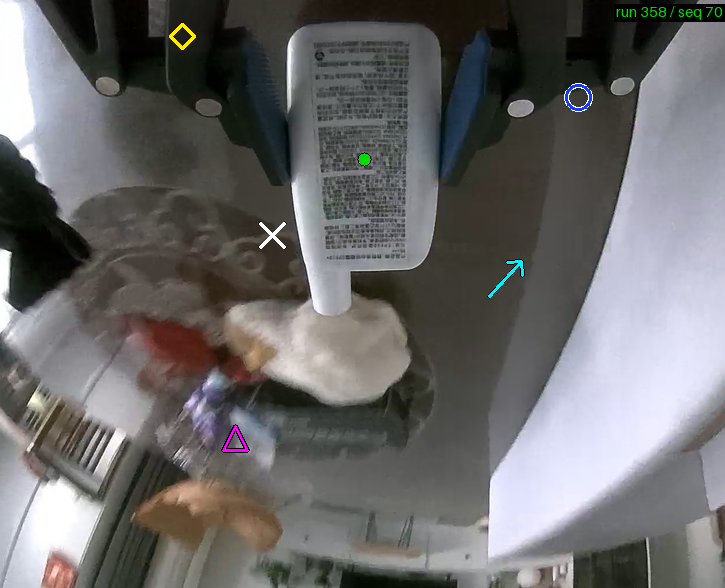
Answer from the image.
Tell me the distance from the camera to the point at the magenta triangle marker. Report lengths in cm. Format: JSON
{"estimate_cm": 31.4}
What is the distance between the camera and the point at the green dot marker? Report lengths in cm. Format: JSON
{"estimate_cm": 10.8}
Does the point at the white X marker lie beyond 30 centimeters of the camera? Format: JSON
{"estimate": false}
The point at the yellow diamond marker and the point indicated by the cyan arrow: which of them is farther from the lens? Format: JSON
{"estimate": "point indicated by the cyan arrow"}
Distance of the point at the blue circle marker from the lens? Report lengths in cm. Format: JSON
{"estimate_cm": 11.2}
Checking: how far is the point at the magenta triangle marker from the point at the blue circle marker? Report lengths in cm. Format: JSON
{"estimate_cm": 36.8}
